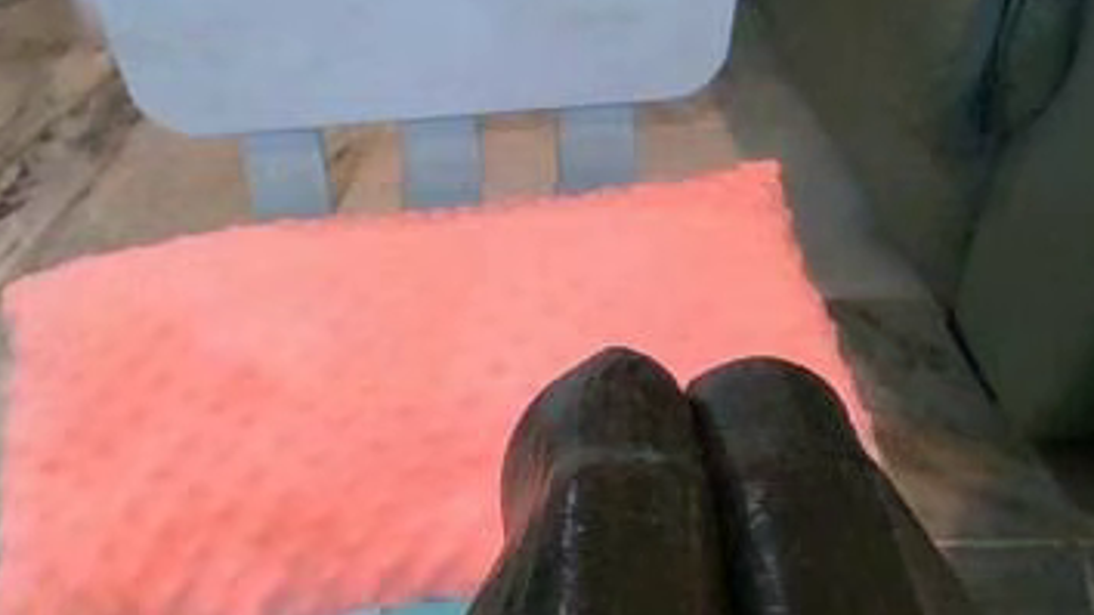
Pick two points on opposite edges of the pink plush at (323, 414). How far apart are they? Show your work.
True size ≈ 40.4 cm
Endpoints: (5, 497), (810, 289)
Apparent size = √((810 − 5)² + (497 − 289)²) = 831 px
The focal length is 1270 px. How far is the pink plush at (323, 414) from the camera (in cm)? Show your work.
Distance from the camera = focal length × true size / apparent size = 1270 × 40.4 / 831 = 61.7 cm
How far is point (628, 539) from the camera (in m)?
0.069
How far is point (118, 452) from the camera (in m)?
0.590
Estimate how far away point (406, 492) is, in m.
0.572
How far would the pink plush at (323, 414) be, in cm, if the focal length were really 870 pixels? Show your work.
Distance from the camera = focal length × true size / apparent size = 870 × 40.4 / 831 = 42.3 cm
